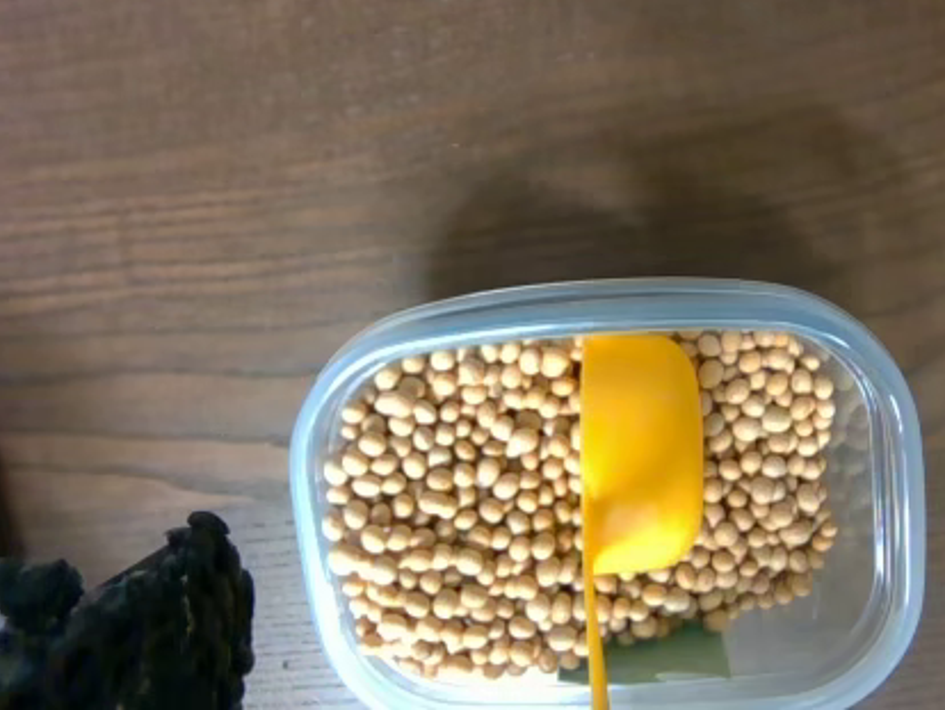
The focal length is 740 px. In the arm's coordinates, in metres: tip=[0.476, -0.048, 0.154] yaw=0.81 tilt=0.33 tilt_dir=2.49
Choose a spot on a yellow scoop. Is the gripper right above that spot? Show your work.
Yellow scoop: pixel (642, 389)
Spot straight below the gripper: (602, 389)
Error right in the picture: about 0.011 m
Error up in the picture: about 0.000 m
Picture right, in the arm's axes = (cos(yaw), sin(yaw)) = (cos(0.81), sin(0.81)) = (0.689, 0.724)
Picture up, in the arm's axes = (-sin(yaw), cos(yaw)) = (-0.724, 0.689)
Move = error right * picture right + error up * picture up = 0.011 * (0.689, 0.724) + 0.000 * (-0.724, 0.689) = (0.008, 0.008) m
Goal = tip + move = (0.476, -0.048) + (0.008, 0.008) = (0.484, -0.040) m
Length of the move = sqrt(0.008^2 + 0.008^2) = 0.011 m
Lined up (within 0.02 m)? 0.011 < 0.02, so yes
